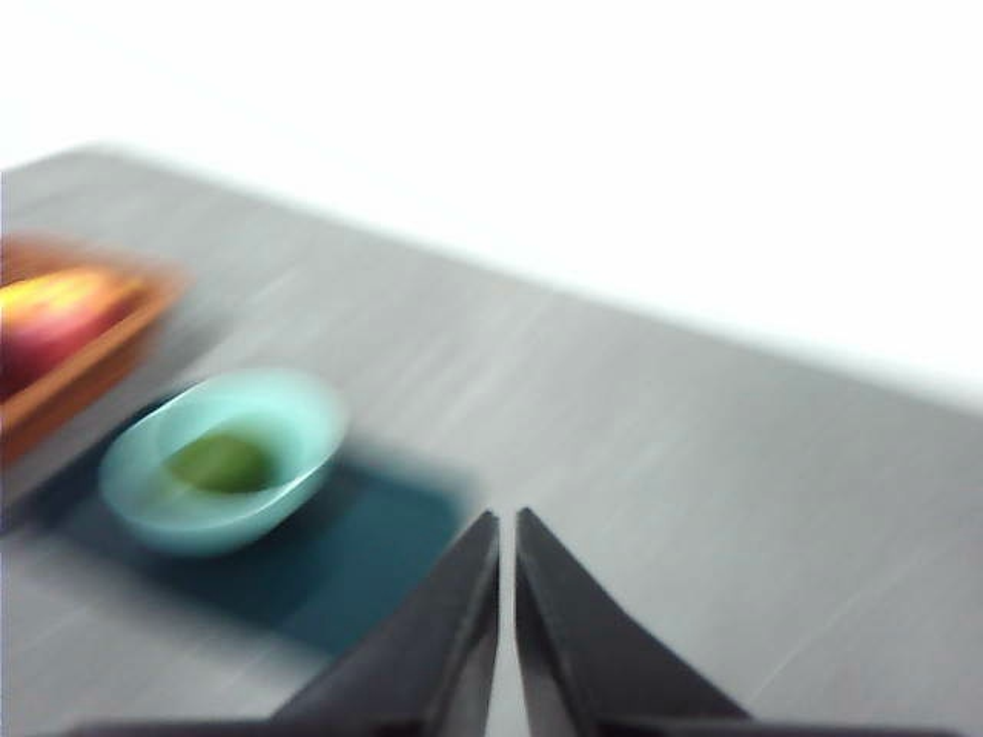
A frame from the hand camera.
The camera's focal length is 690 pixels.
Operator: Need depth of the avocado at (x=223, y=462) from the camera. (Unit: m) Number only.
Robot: 0.434
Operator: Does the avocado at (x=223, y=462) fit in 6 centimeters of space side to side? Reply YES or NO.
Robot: YES
